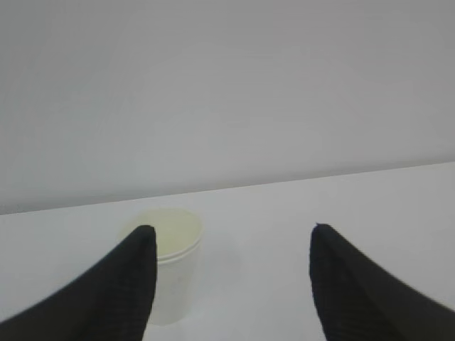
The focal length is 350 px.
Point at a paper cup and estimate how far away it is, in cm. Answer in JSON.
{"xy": [178, 226], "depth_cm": 32.1}
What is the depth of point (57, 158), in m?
0.466
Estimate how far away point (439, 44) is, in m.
0.523
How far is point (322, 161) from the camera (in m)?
0.580
